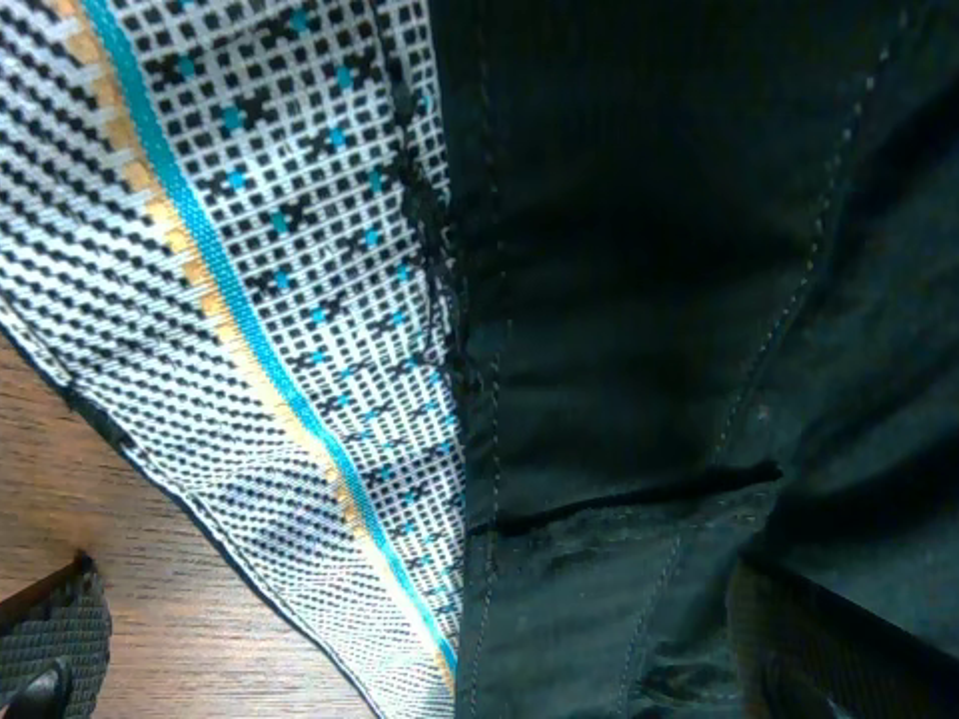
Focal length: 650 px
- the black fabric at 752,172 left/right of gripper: Right.
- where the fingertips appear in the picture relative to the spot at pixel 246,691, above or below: Above.
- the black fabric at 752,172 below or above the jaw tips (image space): Above.
